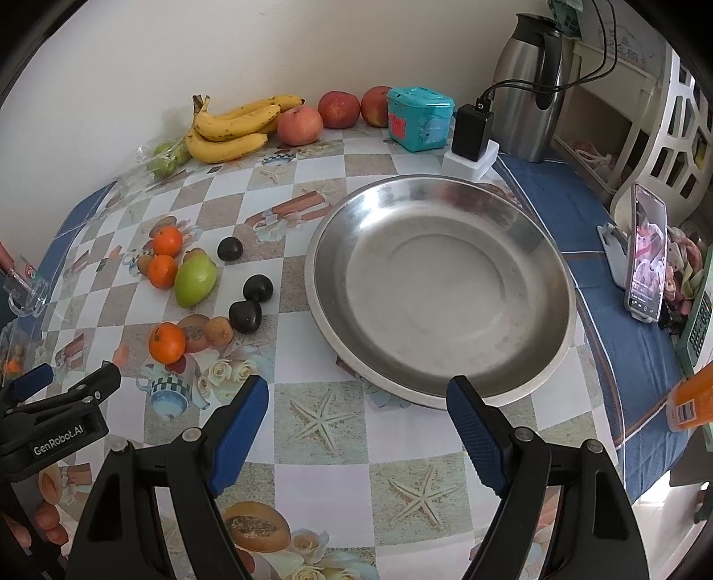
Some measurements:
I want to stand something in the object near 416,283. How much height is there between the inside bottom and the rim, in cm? 3.2 cm
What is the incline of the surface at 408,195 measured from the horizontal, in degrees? 58°
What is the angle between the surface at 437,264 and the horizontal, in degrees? 1°
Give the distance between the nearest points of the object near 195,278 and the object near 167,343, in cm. 2.6 cm
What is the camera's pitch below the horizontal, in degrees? 57°
